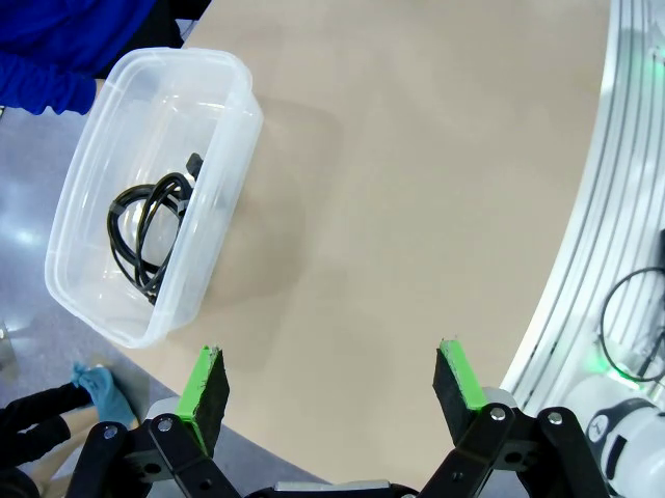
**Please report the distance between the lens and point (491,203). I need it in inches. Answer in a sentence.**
The camera sees point (491,203) at a depth of 15.6 inches.

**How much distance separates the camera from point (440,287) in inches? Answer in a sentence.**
From the lens, point (440,287) is about 15.8 inches away.

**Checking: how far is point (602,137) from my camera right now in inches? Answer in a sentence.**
From the lens, point (602,137) is about 19.6 inches away.

